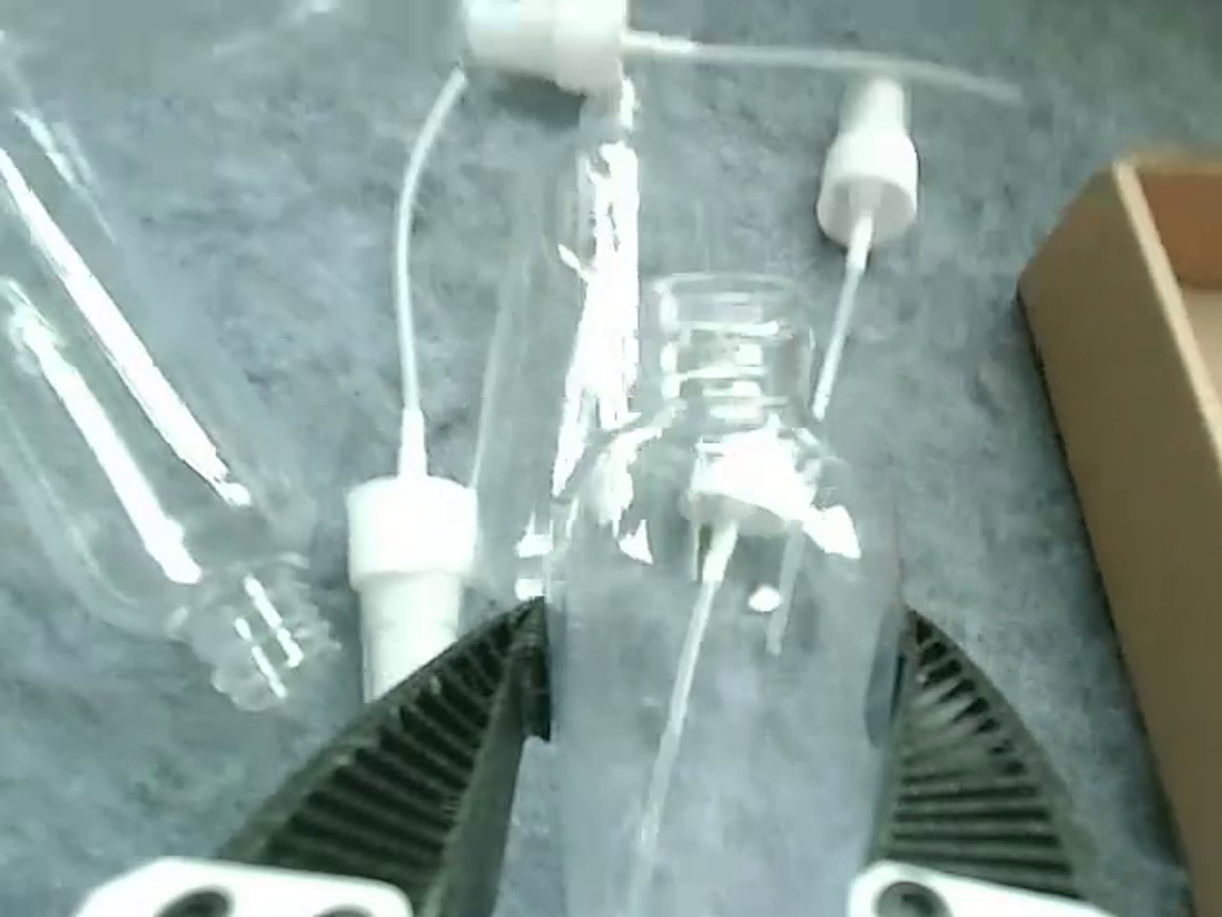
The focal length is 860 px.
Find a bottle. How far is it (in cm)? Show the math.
Location: (722, 593)
Endpoints: (547, 595), (896, 595)
Span in the image = 896 − 547 = 349 px
Real span ≈ 4.6 cm
Distance = focal length × real span / span in the image = 860 × 4.6 / 349 = 11.3 cm
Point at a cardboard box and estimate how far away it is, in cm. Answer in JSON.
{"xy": [1121, 287], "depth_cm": 18.4}
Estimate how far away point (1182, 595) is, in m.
0.17
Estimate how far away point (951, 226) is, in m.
0.23
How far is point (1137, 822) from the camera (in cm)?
17.5
